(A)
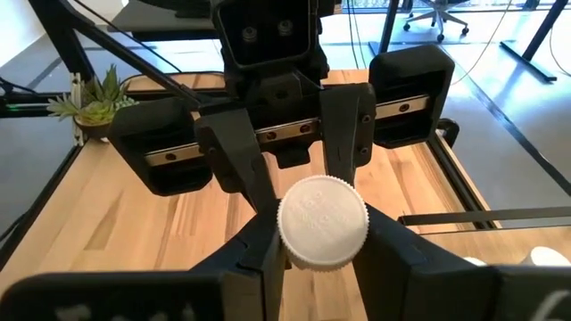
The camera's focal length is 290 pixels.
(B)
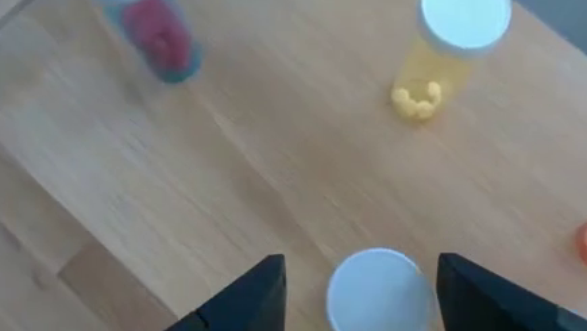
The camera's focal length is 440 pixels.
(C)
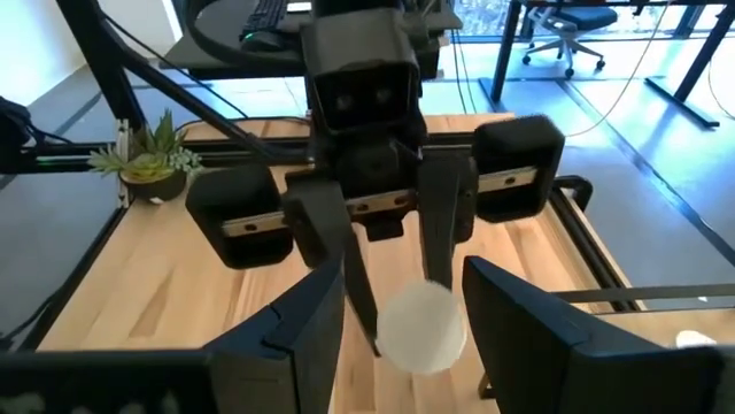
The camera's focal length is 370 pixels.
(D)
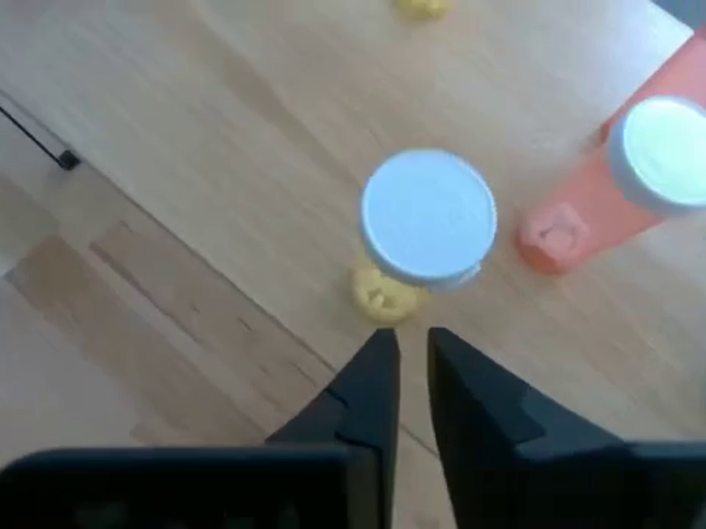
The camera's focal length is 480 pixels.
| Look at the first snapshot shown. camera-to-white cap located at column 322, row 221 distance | 8.3 cm |
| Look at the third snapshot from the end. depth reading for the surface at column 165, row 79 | 18.7 cm |
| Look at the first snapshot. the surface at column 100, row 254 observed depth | 43.1 cm |
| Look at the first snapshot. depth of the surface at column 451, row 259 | 6.2 cm |
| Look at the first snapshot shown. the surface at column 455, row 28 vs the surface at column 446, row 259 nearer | The surface at column 446, row 259 |
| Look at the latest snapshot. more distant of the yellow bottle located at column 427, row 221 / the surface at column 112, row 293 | The surface at column 112, row 293 |
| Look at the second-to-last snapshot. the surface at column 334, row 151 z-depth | 19.3 cm |
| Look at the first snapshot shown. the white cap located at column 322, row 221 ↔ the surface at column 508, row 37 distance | 389.0 cm |
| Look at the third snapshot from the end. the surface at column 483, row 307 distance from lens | 7.6 cm |
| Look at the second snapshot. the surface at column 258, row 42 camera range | 19.4 cm |
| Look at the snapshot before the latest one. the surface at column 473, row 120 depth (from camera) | 83.7 cm |
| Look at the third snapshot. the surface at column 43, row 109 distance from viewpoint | 263.3 cm |
